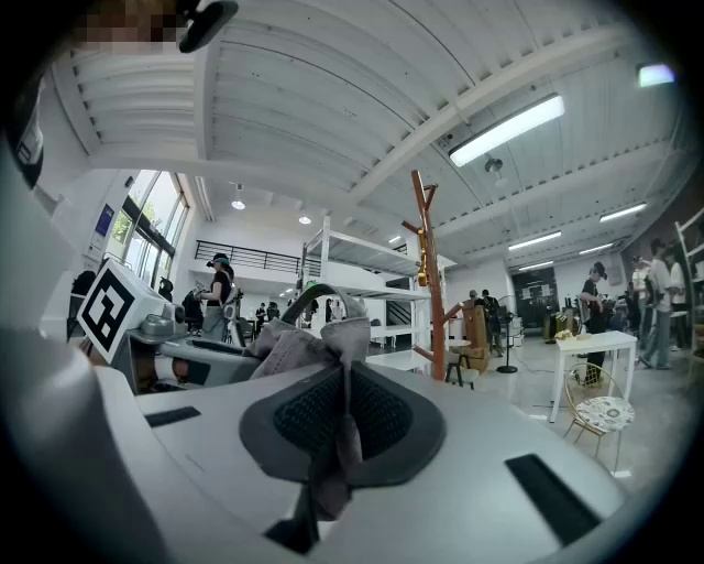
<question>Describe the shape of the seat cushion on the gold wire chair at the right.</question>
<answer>The cushion is round and flat.</answer>
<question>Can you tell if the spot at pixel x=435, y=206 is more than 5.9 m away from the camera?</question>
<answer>nope</answer>
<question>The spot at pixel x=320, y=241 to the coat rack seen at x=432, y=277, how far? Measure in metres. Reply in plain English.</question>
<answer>Looks like 1.24 m.</answer>
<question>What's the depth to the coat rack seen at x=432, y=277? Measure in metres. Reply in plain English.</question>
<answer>Somewhere near 0.50 m.</answer>
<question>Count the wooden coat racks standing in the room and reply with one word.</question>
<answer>One</answer>
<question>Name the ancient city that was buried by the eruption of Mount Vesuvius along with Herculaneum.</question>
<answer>Pompeii</answer>
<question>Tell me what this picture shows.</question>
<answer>A gripper's dark jaws hold a piece of greyish fabric in a large white room with shelving, a wooden coat rack, a table and chair, and several people in the background.</answer>
